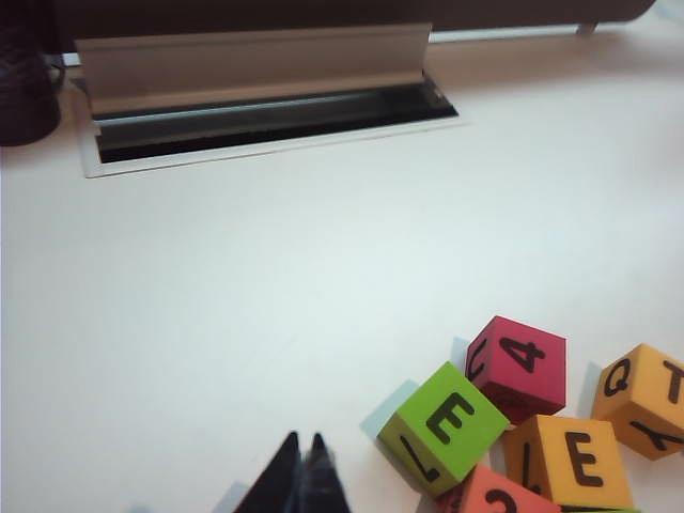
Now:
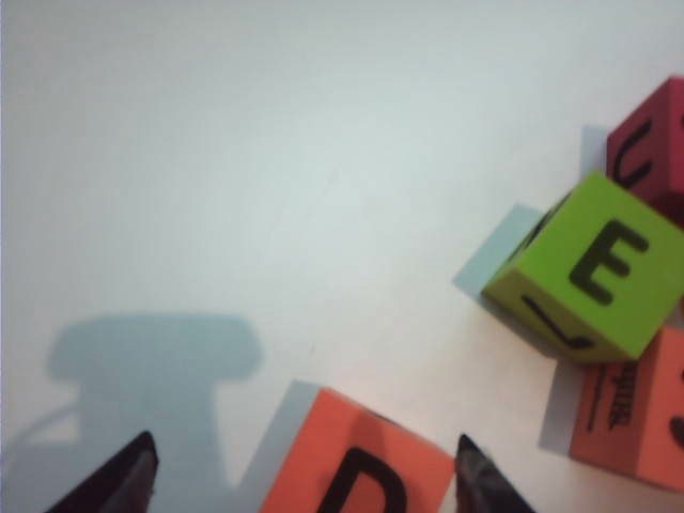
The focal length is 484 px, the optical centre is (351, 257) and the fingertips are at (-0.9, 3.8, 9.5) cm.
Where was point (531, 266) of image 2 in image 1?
[405, 413]
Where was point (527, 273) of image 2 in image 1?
[402, 416]
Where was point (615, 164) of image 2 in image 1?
[469, 363]
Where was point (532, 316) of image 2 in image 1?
[406, 454]
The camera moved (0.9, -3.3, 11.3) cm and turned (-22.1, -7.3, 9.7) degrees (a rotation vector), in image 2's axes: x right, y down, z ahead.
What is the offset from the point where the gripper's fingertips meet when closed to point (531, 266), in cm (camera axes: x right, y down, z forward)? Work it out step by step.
In image 1: (405, 413)
Lens distortion: small
Corrected for the turn = (405, 413) rotated by (22.1, 7.3, -9.7) degrees = (475, 207)
Disparity in y = 207 - 266 = -59 px
Pixels from centre = 207 - 257 = -50 px
Depth = (focal length * move down - pixels from centre * move ahead) / disparity = (484 * (-3.3) - (-50) * 11.3) / (-59) = (-1597.2 - (-565)) / (-59) = -1032.2 / (-59) = 17.5 cm
Right of the camera = (x - centre x) * depth / focal length = (531 - 351) * 17.5 / 484 = 6.5 cm
Down from the camera = (y - centre y) * depth / focal length = (266 - 257) * 17.5 / 484 = 0.3 cm
From the fingertips = (right, down, depth) - fingertips = (6.5, 0.3, 17.5) - (-0.9, 3.8, 9.5) = (7.4, -3.5, 8.0) cm
Between the fingers? no
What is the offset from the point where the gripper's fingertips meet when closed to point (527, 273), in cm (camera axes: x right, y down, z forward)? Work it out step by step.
In image 1: (402, 416)
Lens distortion: small
Corrected for the turn = (402, 416) rotated by (22.1, 7.3, -9.7) degrees = (472, 210)
Disparity in y = 210 - 273 = -63 px
Pixels from centre = 210 - 257 = -47 px
Depth = (focal length * move down - pixels from centre * move ahead) / disparity = (484 * (-3.3) - (-47) * 11.3) / (-63) = (-1597.2 - (-531.1)) / (-63) = -1066.1 / (-63) = 16.9 cm
Right of the camera = (x - centre x) * depth / focal length = (527 - 351) * 16.9 / 484 = 6.1 cm
Down from the camera = (y - centre y) * depth / focal length = (273 - 257) * 16.9 / 484 = 0.6 cm
From the fingertips = (right, down, depth) - fingertips = (6.1, 0.6, 16.9) - (-0.9, 3.8, 9.5) = (7.0, -3.2, 7.4) cm
Between the fingers? no
